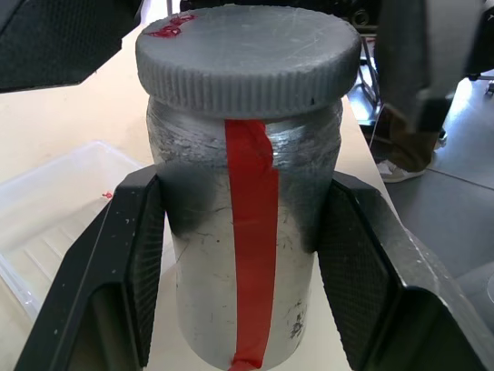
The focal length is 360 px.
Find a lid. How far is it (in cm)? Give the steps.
Pixel: (246, 59)
Edges: (138, 62), (358, 62)
Span in pixels = 358 - 138 = 220 px
Physical span ≈ 4.3 cm
Depth = focal length · physical span / span in pixels = 360 · 4.3 / 220 = 7.0 cm
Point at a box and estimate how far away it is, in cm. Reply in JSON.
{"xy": [31, 225], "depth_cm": 26.9}
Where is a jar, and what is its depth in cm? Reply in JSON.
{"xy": [244, 244], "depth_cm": 7.8}
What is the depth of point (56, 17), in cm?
7.6
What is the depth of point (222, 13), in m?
0.090
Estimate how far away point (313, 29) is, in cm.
7.7
